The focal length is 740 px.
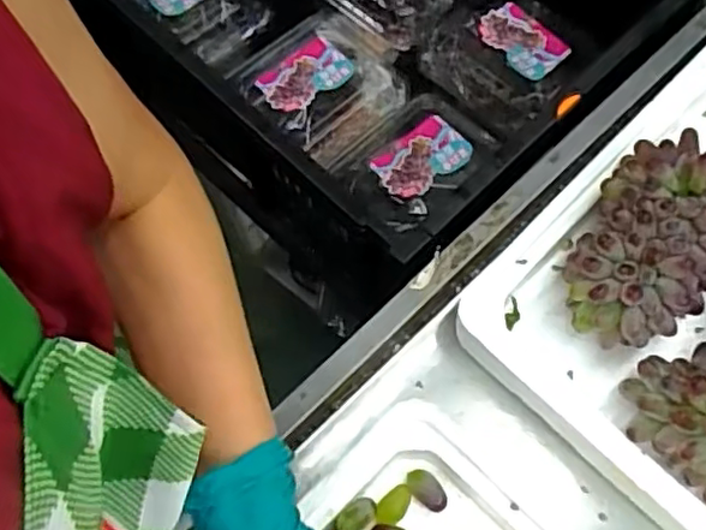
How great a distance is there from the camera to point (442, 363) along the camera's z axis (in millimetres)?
546

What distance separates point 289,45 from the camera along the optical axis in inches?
32.01

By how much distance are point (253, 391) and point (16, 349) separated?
0.573 feet

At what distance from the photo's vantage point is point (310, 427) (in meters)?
0.535

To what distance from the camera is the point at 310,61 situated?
78.4 cm

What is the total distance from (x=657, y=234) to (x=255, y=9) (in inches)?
22.26

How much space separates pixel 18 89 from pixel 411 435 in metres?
0.363

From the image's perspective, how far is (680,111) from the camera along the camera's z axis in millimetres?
589

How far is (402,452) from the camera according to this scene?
49.0 cm

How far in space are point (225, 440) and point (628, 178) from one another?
1.054 feet

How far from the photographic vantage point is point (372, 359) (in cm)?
54.8

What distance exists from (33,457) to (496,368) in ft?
1.206

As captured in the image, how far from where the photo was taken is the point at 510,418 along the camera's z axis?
0.524m

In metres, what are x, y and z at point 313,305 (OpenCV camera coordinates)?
(-0.073, 0.083, 1.502)

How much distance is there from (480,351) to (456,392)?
36 mm

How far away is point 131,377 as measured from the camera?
27.9cm

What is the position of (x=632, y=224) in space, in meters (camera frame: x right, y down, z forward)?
(0.184, -0.027, 0.473)

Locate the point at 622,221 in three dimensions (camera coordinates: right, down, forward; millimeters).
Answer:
(181, -29, 482)
